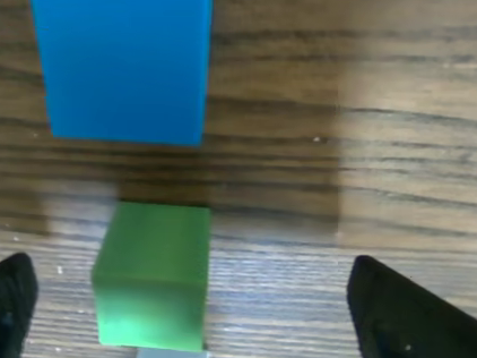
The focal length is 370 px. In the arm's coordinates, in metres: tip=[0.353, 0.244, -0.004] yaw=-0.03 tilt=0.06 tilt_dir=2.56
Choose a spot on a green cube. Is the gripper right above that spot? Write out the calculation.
Green cube: pixel (154, 274)
Spot straight below the gripper: (192, 272)
Offset right in the picture: about -0.008 m
Offset up in the picture: about 0.011 m
Picture right, in the arm's axes = (cos(yaw), sin(yaw)) = (cos(-0.03), sin(-0.03)) = (1.000, -0.030)
Picture up, in the arm's axes = (-sin(yaw), cos(yaw)) = (0.030, 1.000)
Move = offset right * picture right + offset up * picture up = -0.008 * (1.000, -0.030) + 0.011 * (0.030, 1.000) = (-0.008, 0.011) m
Goal = tip + move = (0.353, 0.244) + (-0.008, 0.011) = (0.345, 0.255) m
Distance to move = sqrt((-0.008)^2 + 0.011^2) = 0.014 m
Lined up (within 0.02 m)? 0.014 < 0.02, so yes
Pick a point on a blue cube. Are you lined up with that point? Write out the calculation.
Blue cube: pixel (123, 54)
Spot straight below the gripper: (192, 272)
Offset right in the picture: about -0.012 m
Offset up in the picture: about 0.060 m
Picture right, in the arm's axes = (cos(yaw), sin(yaw)) = (cos(-0.03), sin(-0.03)) = (1.000, -0.030)
Picture up, in the arm's axes = (-sin(yaw), cos(yaw)) = (0.030, 1.000)
Move = offset right * picture right + offset up * picture up = -0.012 * (1.000, -0.030) + 0.060 * (0.030, 1.000) = (-0.010, 0.060) m
Goal = tip + move = (0.353, 0.244) + (-0.010, 0.060) = (0.343, 0.304) m
Distance to move = sqrt((-0.010)^2 + 0.060^2) = 0.061 m
Lined up (within 0.02 m)? 0.061 >= 0.02, so no
